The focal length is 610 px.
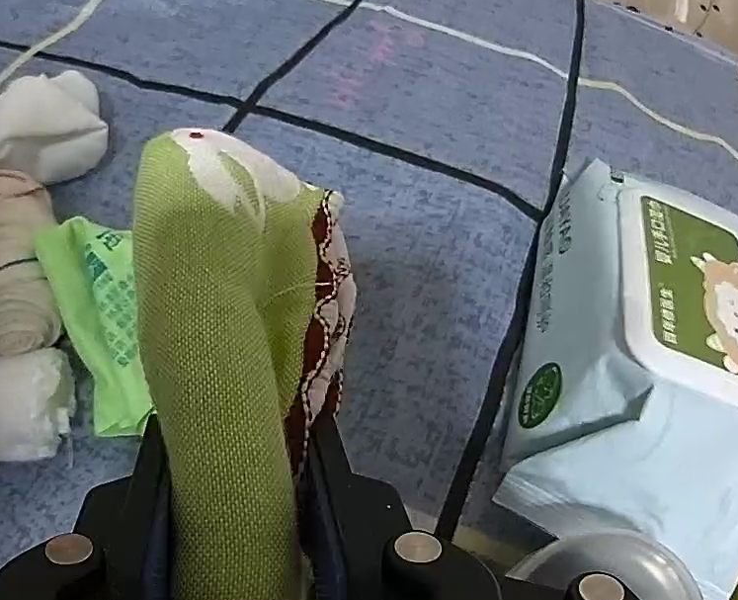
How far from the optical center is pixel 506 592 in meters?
0.08

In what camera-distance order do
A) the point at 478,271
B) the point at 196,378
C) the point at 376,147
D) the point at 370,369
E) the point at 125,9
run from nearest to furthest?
the point at 196,378, the point at 370,369, the point at 478,271, the point at 376,147, the point at 125,9

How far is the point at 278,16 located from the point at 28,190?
236 millimetres

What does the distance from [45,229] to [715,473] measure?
242 millimetres

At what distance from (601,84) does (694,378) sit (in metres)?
0.28

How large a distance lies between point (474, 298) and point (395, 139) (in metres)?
0.10

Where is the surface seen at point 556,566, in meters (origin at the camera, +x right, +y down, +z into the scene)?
(0.051, 0.067, 0.140)

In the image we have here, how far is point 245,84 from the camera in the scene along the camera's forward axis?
32.1 centimetres

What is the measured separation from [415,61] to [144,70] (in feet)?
0.55

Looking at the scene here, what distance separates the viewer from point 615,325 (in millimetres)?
177

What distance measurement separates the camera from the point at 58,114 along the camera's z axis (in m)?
0.23

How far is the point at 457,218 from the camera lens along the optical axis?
0.28 m

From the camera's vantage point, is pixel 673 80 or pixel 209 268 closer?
pixel 209 268

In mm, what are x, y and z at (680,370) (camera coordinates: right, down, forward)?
(92, 21, 160)

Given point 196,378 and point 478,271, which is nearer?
point 196,378

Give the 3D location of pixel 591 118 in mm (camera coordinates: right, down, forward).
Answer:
(144, -110, 353)

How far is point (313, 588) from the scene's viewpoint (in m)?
0.10

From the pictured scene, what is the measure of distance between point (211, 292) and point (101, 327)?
0.11 m

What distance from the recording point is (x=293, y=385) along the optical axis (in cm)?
11.6

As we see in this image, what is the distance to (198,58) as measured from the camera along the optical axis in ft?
1.10

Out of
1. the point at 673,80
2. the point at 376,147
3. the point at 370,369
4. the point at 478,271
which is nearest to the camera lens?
the point at 370,369

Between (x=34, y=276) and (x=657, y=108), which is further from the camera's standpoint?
(x=657, y=108)

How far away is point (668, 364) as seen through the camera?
161 mm
